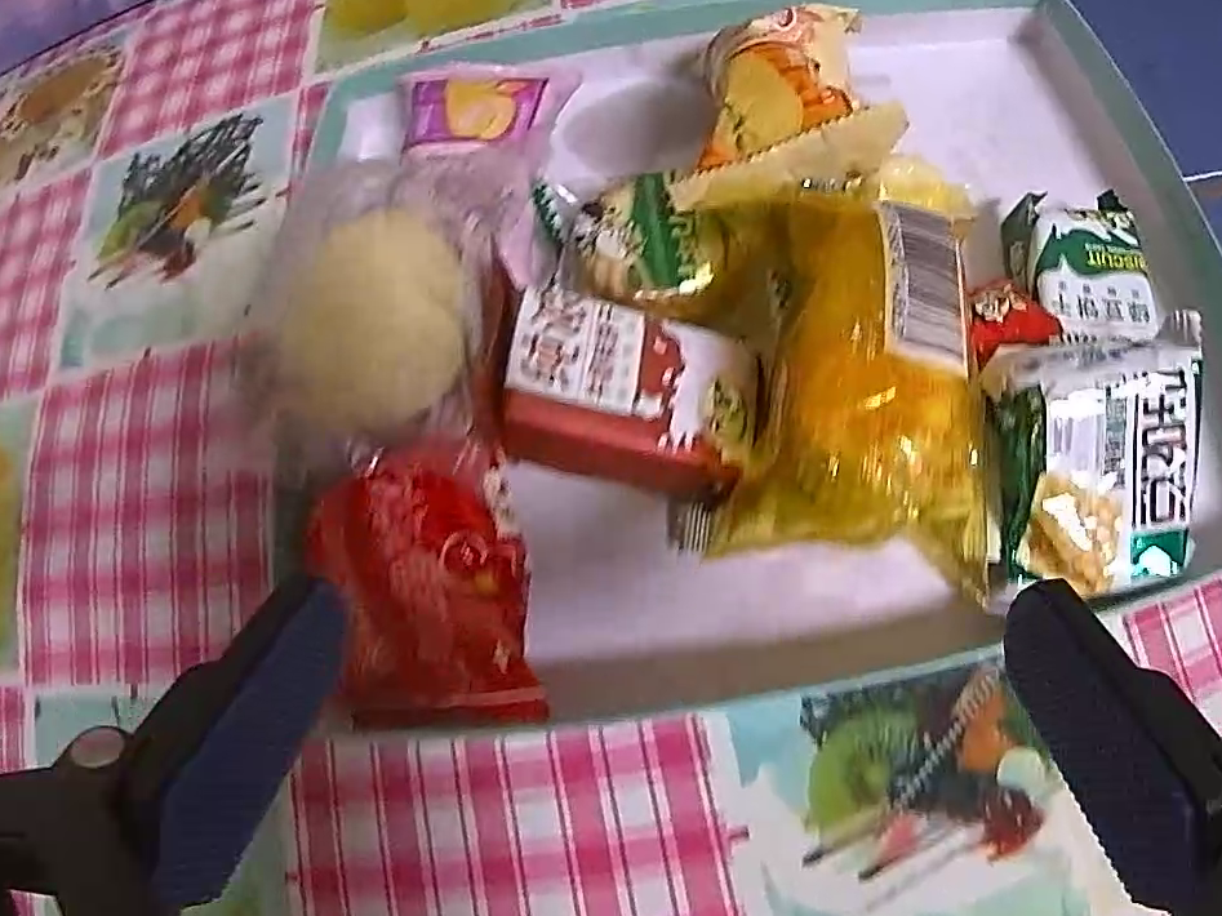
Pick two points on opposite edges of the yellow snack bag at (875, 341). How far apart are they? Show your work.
Physical size ≈ 7.9 cm
Edge pixels: (847, 543), (895, 205)
Size in the image = √((895 − 847)² + (543 − 205)²) = 341 px
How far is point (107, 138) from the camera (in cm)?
32.1
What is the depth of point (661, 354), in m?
0.198
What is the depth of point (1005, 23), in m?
0.289
